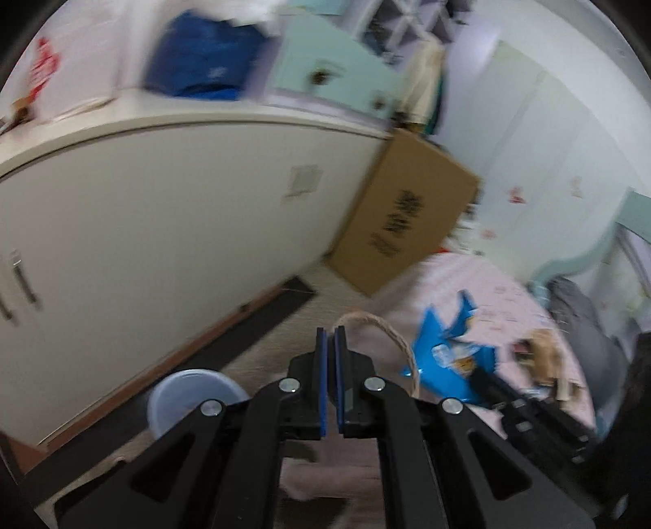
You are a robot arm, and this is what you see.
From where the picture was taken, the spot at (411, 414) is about 6.2 centimetres away.
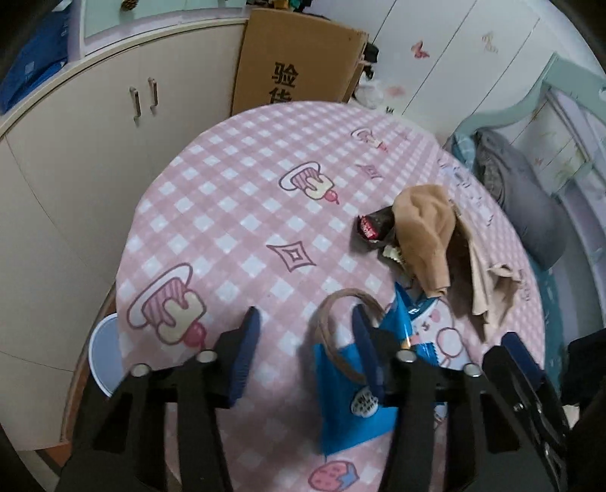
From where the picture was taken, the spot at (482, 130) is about 103.2 centimetres away.
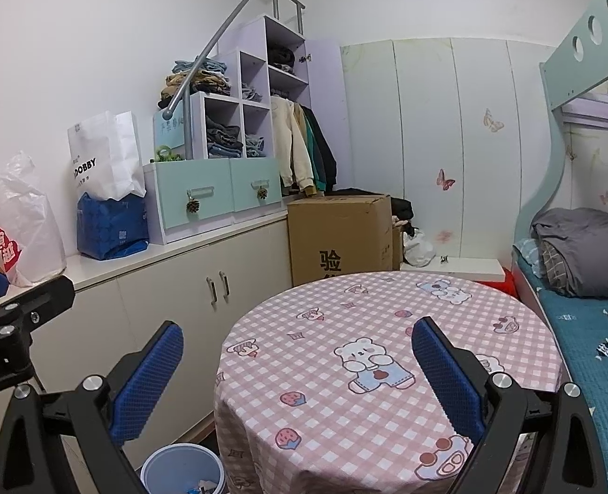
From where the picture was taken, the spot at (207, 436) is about 96.6 centimetres away.
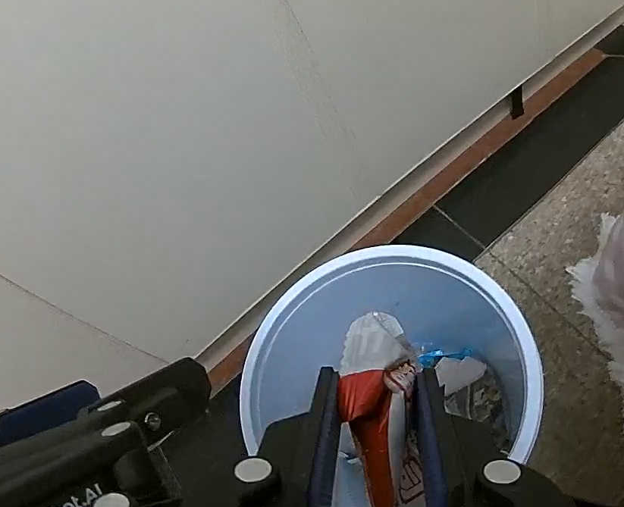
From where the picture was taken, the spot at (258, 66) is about 41.8 centimetres away.
